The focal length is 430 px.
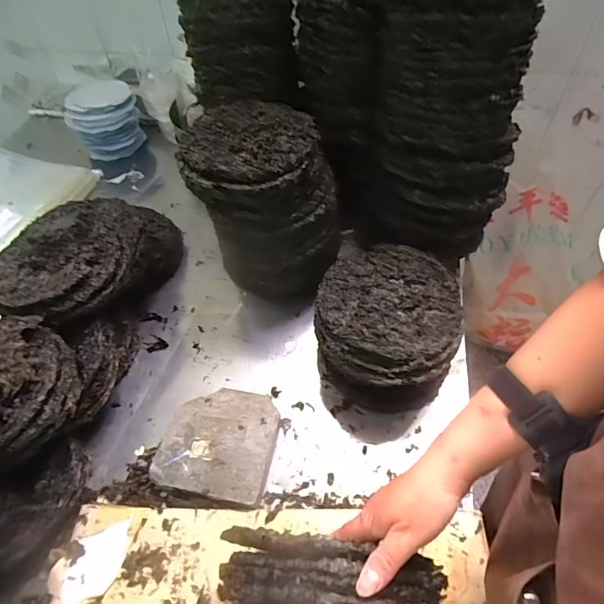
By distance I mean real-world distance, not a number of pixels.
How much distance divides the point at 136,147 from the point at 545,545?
3.589 ft

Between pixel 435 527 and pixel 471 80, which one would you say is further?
pixel 471 80

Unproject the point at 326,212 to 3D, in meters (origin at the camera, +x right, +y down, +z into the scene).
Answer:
(0.037, -0.137, 0.650)

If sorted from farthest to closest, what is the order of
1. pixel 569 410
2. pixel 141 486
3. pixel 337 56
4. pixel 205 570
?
1. pixel 337 56
2. pixel 141 486
3. pixel 205 570
4. pixel 569 410

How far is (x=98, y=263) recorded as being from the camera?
615 mm

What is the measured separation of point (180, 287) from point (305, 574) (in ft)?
1.90

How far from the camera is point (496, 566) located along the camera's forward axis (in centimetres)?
39.5

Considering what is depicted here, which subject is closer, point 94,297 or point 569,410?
point 569,410

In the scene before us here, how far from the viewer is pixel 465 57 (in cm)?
51.9

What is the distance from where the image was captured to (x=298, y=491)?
565mm

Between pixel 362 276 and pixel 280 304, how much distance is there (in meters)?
0.18

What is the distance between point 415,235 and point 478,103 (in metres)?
0.22

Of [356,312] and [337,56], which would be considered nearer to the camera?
[356,312]

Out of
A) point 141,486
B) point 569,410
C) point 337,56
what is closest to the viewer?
point 569,410

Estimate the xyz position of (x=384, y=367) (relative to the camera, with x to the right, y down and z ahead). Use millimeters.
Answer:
(106, 84, 545)

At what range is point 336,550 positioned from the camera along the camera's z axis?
32.8cm

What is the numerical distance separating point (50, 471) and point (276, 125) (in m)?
0.57

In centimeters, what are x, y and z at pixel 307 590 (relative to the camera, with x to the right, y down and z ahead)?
(0.4, 21.3, 31.4)

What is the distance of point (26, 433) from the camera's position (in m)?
0.49

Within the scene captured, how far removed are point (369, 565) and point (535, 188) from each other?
3.364 feet

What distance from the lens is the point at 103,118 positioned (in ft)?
3.27

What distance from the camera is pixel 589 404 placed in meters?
0.30

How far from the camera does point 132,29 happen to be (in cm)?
119.0
